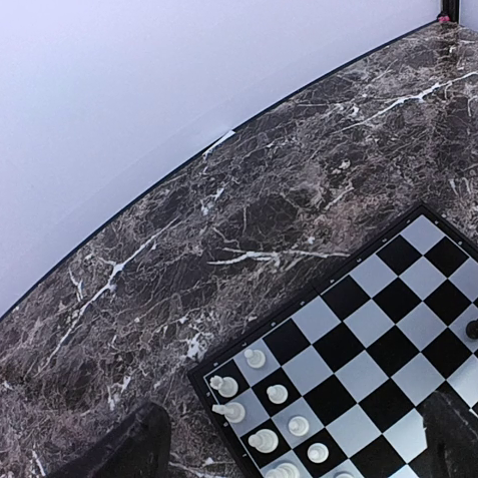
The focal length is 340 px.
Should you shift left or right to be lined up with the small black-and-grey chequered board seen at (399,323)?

right

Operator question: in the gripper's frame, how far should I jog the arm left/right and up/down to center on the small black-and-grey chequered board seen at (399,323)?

right by 8.7 cm / down by 8.6 cm

